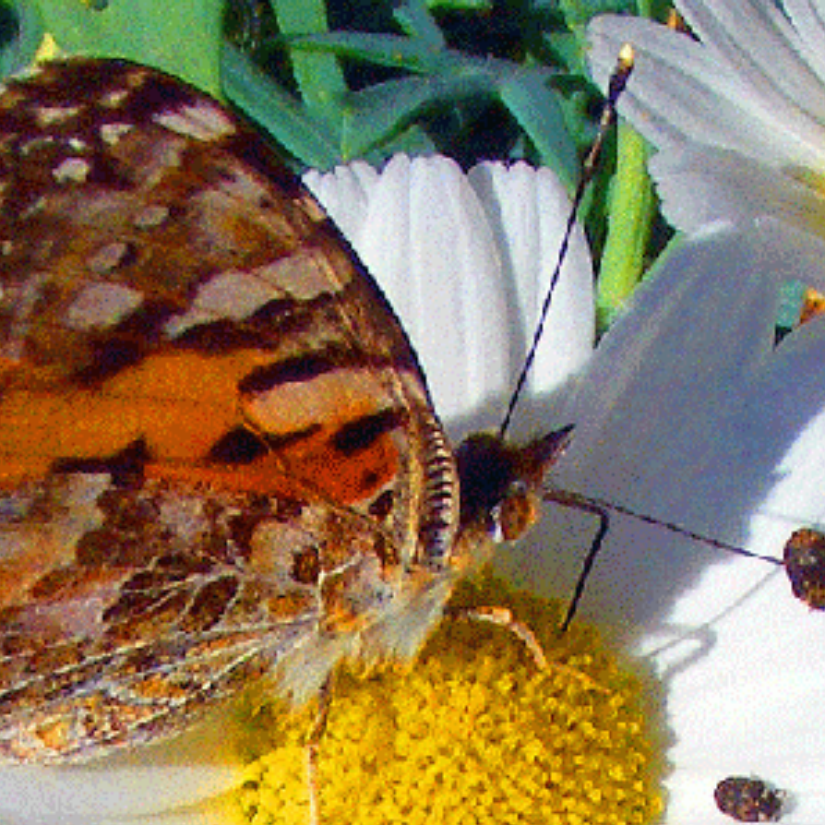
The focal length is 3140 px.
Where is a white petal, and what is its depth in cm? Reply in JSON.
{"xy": [699, 433], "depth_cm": 15.2}
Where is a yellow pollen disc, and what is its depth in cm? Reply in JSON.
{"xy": [466, 787], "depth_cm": 14.5}
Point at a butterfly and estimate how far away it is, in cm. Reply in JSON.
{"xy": [112, 458], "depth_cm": 13.0}
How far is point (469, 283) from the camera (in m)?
0.153
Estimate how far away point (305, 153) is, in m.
0.176
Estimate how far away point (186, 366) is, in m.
0.129
